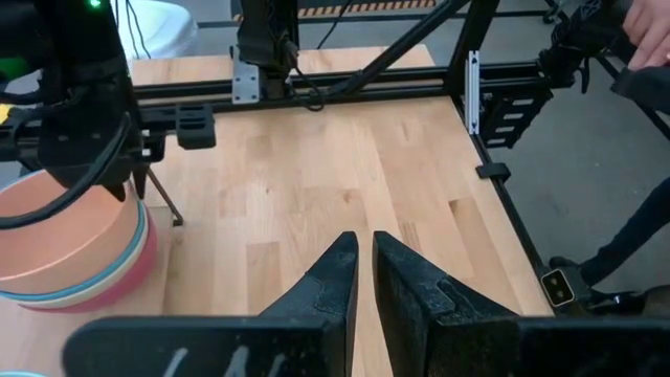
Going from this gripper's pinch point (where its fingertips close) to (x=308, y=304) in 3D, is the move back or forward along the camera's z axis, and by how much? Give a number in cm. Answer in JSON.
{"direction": "back", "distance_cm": 4.8}

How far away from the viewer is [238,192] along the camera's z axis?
1.827 feet

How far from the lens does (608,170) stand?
1.734 meters

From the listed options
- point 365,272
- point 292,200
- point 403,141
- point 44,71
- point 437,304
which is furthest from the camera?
point 403,141

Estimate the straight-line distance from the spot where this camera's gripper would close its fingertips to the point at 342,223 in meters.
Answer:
0.426

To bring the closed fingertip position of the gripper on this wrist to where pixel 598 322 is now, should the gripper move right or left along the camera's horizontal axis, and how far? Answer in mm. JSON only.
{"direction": "right", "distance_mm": 17}

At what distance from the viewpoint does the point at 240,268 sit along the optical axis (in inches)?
19.05

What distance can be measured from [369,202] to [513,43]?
2406mm

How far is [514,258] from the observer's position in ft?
1.690

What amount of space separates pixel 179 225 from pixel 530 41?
271.5cm

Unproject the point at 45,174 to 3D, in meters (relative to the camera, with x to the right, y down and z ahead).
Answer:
(-0.312, -0.019, 0.358)

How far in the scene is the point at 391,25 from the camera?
230.1 cm

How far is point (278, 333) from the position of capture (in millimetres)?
34

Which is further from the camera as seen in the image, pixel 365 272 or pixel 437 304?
pixel 365 272

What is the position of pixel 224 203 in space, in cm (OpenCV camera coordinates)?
(-18.2, 1.9, 54.4)

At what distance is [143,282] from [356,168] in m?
0.361

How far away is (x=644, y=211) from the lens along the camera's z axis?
0.683 meters

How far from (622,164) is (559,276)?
1.785 metres

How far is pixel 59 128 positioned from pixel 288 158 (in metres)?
0.373

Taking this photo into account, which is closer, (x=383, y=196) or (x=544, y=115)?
(x=383, y=196)

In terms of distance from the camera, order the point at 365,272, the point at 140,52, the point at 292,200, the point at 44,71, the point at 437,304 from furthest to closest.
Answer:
the point at 140,52 > the point at 292,200 > the point at 365,272 > the point at 44,71 > the point at 437,304

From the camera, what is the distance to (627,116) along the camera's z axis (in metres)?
1.978

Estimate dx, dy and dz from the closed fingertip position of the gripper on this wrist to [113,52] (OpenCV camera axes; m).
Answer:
(-0.179, -0.124, 0.144)

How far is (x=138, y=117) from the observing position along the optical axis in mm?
293

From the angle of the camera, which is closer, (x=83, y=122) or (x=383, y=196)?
(x=83, y=122)

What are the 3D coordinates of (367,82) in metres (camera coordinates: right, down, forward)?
(0.058, -0.210, 0.649)

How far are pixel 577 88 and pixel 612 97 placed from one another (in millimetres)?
208
